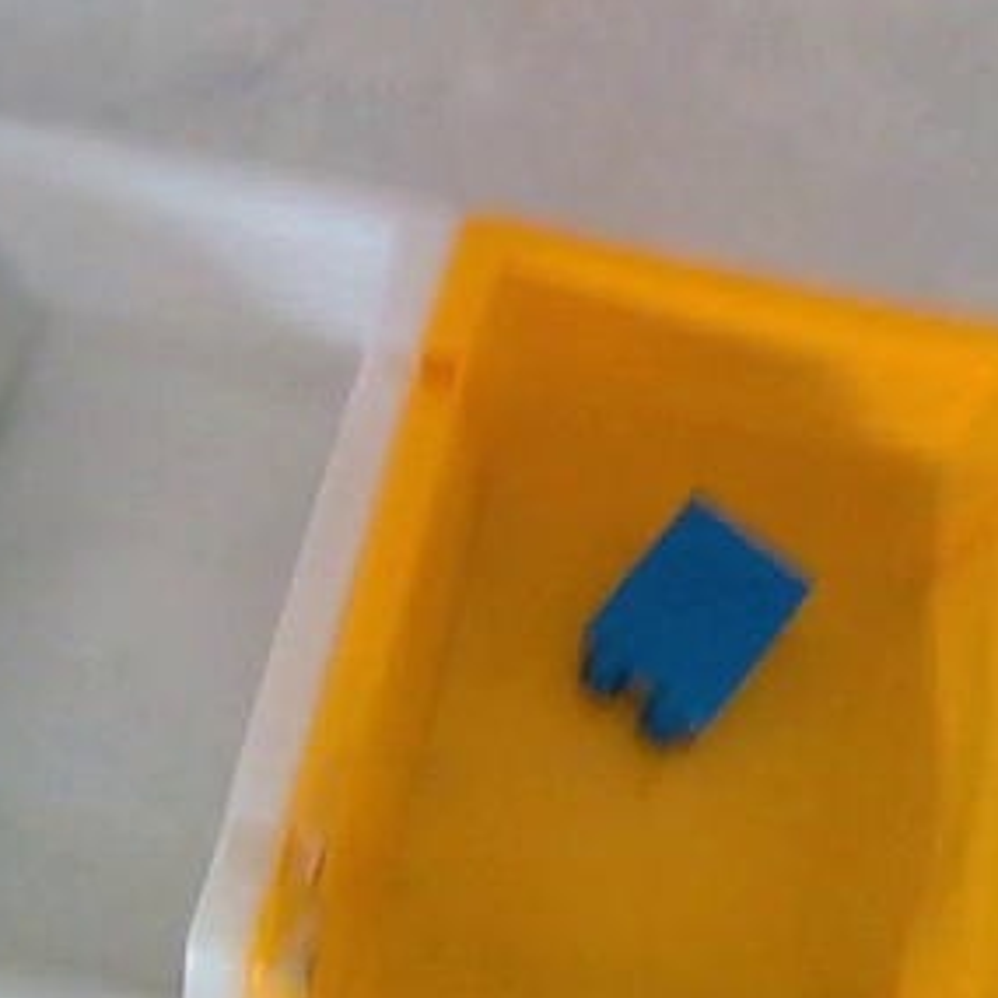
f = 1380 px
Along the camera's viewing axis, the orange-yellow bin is 284 millimeters out.
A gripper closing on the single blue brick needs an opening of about 41 millimeters.
